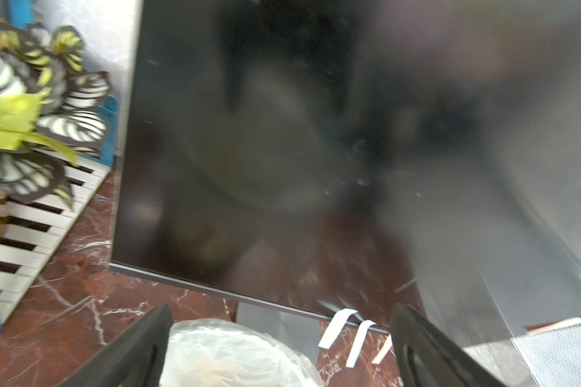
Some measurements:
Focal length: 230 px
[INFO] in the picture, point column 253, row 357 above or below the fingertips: below
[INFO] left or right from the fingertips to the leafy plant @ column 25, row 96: left
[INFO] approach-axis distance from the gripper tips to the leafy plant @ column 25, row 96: 14.7cm
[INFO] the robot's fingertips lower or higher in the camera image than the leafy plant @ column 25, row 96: lower
